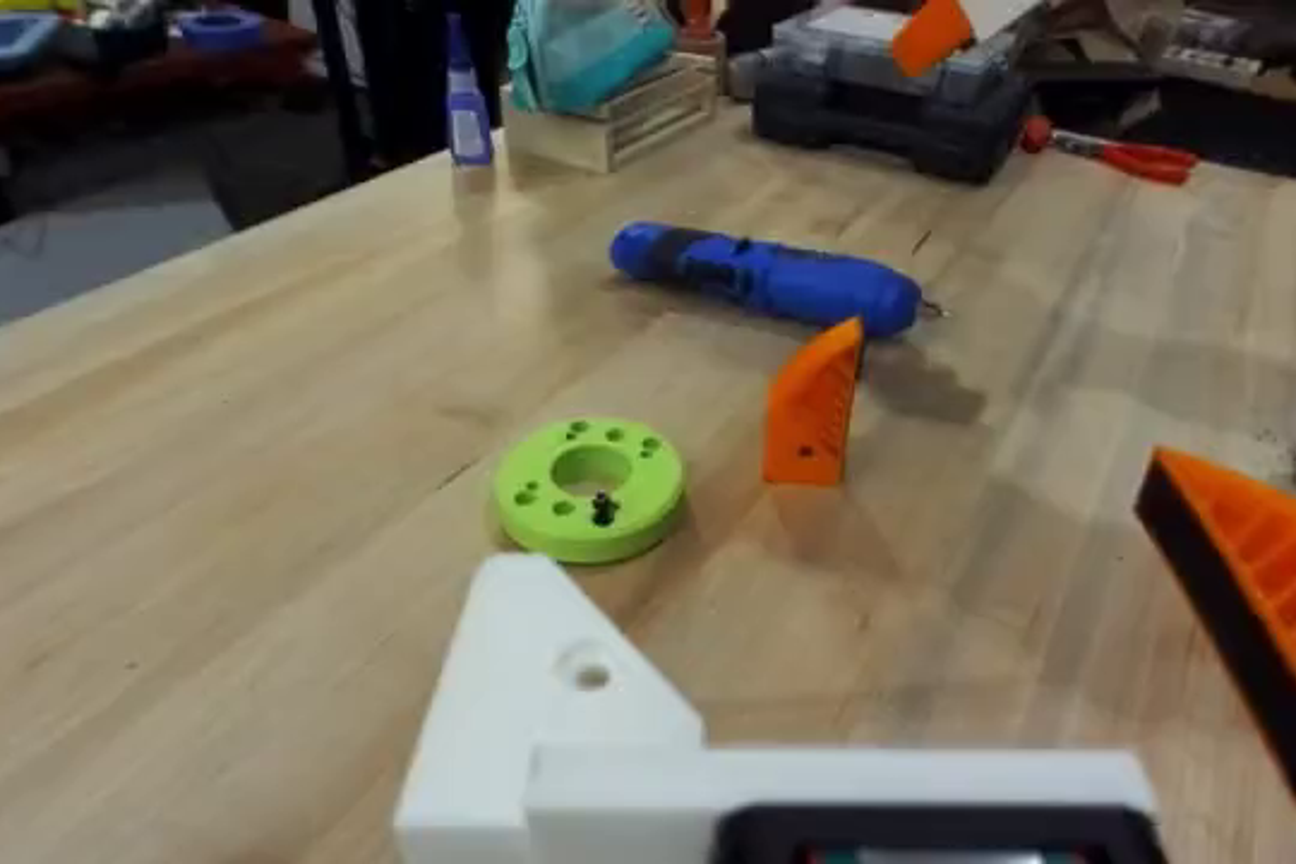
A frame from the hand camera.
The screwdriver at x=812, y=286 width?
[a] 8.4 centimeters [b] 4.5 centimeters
b
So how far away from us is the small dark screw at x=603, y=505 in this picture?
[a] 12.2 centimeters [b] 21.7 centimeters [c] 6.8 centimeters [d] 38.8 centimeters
d
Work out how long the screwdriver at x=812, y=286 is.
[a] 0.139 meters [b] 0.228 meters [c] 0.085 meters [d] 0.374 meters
b
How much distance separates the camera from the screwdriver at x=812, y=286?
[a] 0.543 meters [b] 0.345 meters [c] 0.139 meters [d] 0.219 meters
a
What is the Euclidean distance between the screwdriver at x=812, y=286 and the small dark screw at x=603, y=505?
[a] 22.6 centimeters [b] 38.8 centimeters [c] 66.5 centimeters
a
